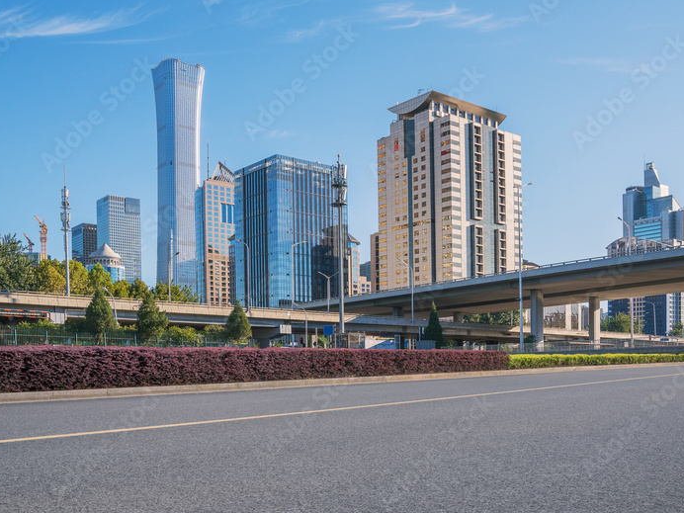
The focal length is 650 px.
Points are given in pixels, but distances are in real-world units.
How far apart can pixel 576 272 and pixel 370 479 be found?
71.2 meters

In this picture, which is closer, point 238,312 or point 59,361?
point 59,361

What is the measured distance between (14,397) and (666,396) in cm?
1398

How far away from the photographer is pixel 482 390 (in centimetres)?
1607

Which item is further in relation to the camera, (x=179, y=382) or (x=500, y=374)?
(x=500, y=374)

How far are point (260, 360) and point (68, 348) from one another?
5771 mm

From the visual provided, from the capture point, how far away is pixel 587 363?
34.1 metres

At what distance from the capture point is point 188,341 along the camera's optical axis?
4626 centimetres

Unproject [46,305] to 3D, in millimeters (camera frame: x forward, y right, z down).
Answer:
(61396, -27755, 4714)

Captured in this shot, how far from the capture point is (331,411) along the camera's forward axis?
10719 millimetres

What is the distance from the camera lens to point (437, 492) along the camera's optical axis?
16.1 ft

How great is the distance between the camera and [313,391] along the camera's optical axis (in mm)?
16510

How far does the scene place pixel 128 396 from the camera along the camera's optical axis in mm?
15207

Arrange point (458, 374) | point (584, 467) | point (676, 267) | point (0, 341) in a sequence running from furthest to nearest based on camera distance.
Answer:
point (676, 267), point (0, 341), point (458, 374), point (584, 467)

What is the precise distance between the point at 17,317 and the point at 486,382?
5537cm

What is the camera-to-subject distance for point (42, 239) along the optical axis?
63742 millimetres

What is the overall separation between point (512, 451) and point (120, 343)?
35.2 m

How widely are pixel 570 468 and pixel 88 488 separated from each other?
166 inches

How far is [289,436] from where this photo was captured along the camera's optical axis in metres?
7.79

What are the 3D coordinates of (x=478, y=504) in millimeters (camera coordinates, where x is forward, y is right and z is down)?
(4569, 989, 1793)

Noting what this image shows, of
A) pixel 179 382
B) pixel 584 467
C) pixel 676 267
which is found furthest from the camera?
pixel 676 267

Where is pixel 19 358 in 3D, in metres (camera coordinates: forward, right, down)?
(14.54, -7.20, 2.29)

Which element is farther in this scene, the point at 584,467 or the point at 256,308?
the point at 256,308
